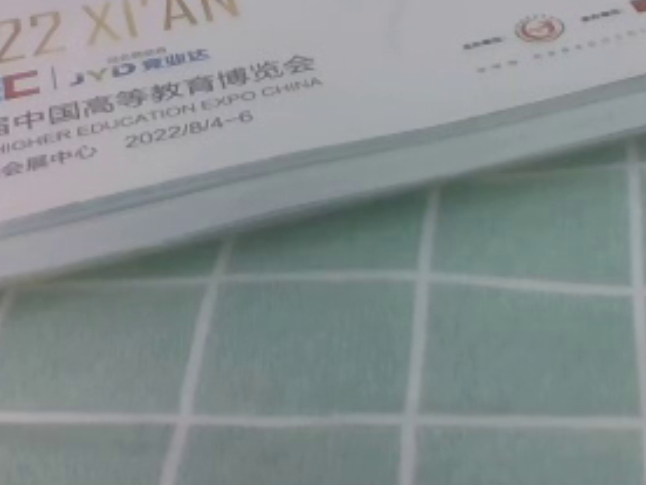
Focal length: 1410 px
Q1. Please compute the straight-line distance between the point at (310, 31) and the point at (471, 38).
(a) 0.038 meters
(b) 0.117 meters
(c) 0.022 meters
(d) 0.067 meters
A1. (a) 0.038 meters

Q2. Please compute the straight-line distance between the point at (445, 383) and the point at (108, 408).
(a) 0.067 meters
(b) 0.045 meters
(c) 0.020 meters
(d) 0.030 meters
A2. (a) 0.067 meters

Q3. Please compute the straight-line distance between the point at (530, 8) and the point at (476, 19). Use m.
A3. 0.013 meters.

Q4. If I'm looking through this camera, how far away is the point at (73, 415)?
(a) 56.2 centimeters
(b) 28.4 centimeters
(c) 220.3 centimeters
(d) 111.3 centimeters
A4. (b) 28.4 centimeters

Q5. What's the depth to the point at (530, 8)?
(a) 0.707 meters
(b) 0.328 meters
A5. (b) 0.328 meters

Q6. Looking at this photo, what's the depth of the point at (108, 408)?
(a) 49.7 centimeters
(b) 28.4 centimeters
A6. (b) 28.4 centimeters

